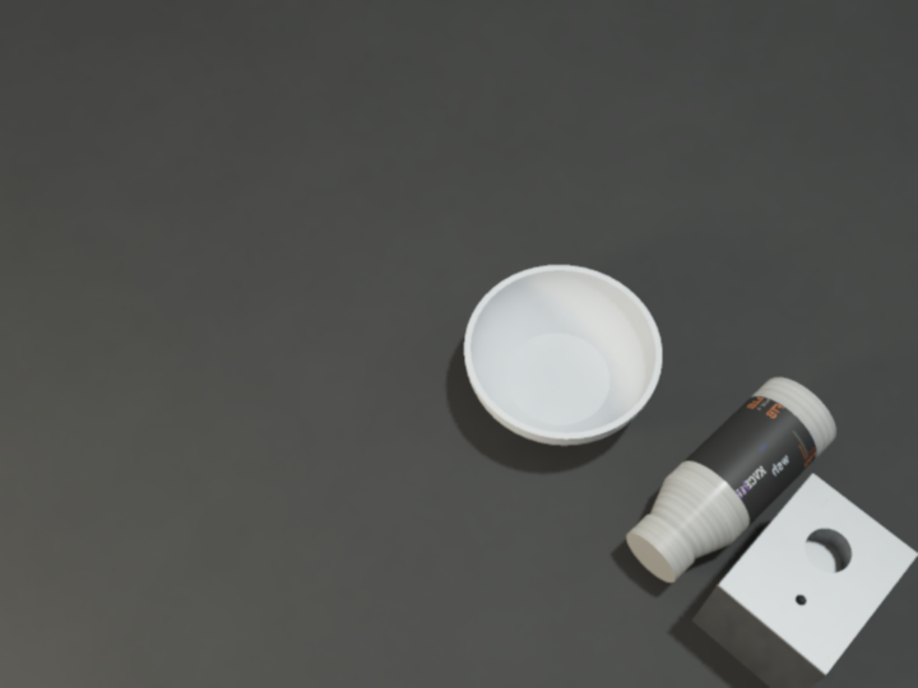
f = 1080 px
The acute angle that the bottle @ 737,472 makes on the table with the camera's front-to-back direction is 48 deg.
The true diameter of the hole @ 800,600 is 0.5 centimeters.
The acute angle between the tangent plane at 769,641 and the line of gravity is 0 deg.
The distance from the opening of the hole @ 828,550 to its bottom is 1.6 centimeters.
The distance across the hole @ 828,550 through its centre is 2.0 centimeters.
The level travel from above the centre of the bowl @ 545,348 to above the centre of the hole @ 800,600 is 16.1 centimeters.
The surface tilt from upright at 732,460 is 82 deg.
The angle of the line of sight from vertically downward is 29 deg.
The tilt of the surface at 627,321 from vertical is 24 deg.
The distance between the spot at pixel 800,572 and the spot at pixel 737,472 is 5.8 centimeters.
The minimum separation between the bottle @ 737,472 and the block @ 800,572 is 0.6 centimeters.
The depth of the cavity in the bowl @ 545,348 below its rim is 3.3 centimeters.
